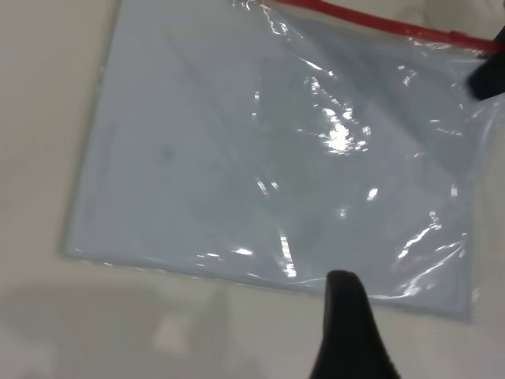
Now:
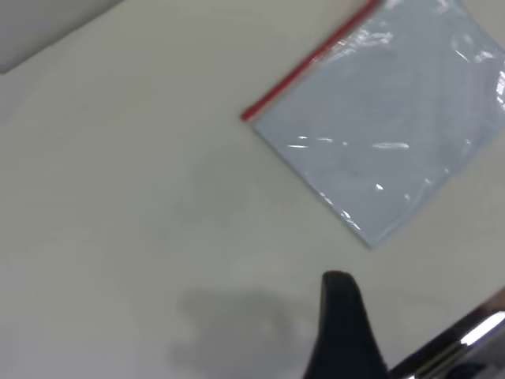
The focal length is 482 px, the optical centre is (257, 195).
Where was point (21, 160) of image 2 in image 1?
out of view
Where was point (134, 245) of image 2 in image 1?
out of view
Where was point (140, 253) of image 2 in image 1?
out of view
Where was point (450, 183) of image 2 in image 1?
[478, 269]
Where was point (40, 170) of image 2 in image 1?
out of view
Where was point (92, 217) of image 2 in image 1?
out of view
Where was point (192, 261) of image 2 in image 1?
out of view
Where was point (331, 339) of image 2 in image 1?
on the gripper
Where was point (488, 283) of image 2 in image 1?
out of view
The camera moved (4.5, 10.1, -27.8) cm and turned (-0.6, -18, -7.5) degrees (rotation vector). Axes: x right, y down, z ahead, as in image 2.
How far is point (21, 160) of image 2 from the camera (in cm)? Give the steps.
In image 1: out of view, so can't triangulate
Depth by eye ~ 61.1 cm
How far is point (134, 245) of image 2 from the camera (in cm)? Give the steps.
In image 1: out of view, so can't triangulate
Depth by eye ~ 59.4 cm
